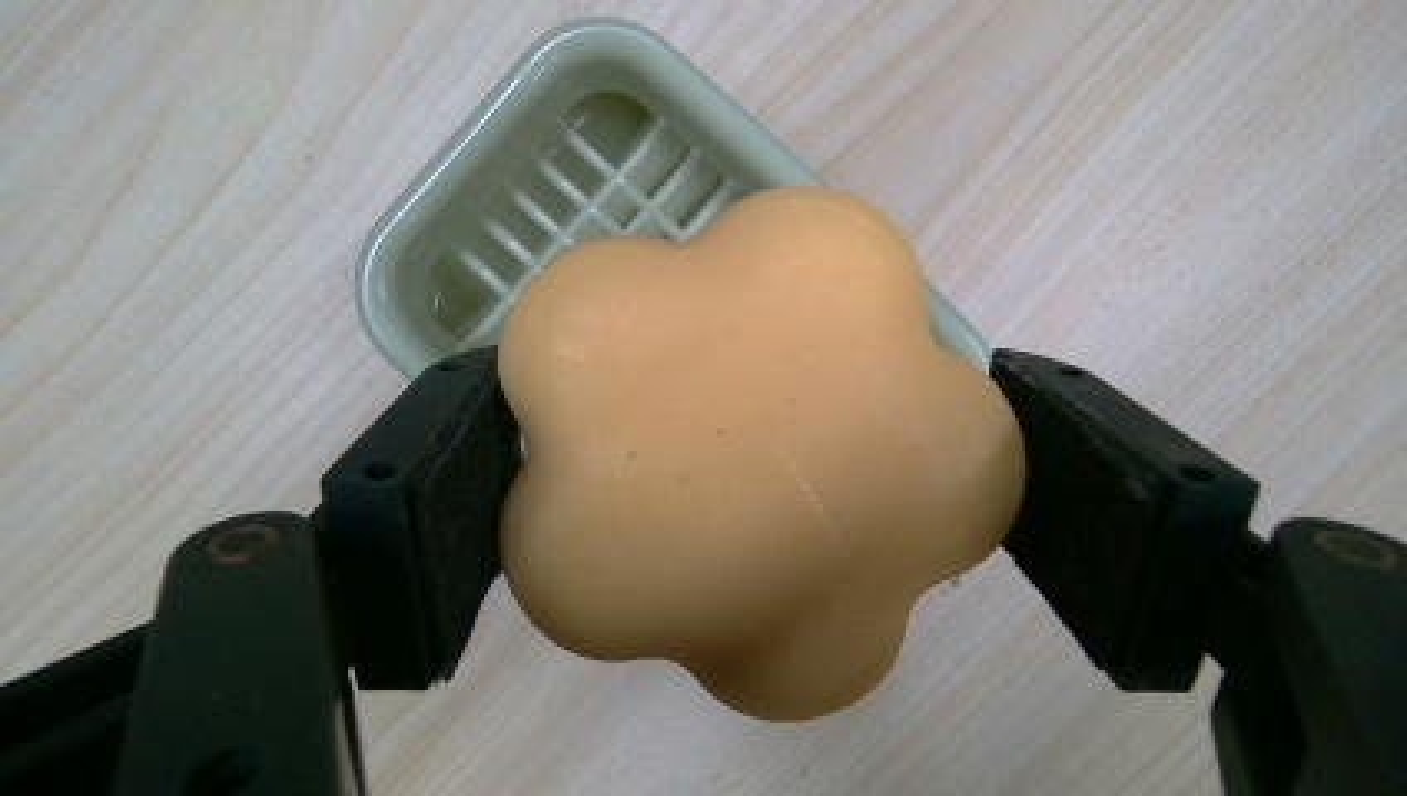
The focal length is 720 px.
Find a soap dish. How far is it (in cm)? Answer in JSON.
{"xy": [608, 147], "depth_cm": 16.2}
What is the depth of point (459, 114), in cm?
17.3
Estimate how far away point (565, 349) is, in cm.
8.2
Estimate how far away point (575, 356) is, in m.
0.082
